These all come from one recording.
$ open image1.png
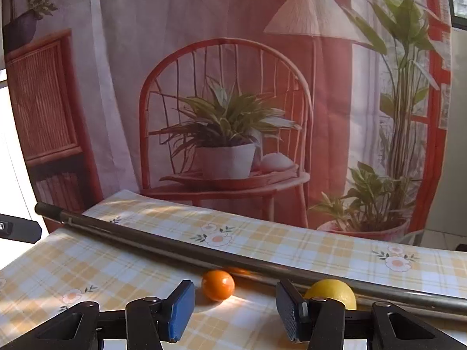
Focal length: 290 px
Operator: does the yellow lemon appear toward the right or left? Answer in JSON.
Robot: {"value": "right"}
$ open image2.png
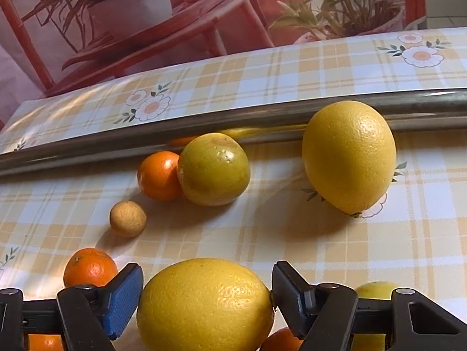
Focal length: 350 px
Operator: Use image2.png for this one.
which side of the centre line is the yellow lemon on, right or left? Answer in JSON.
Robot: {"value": "right"}
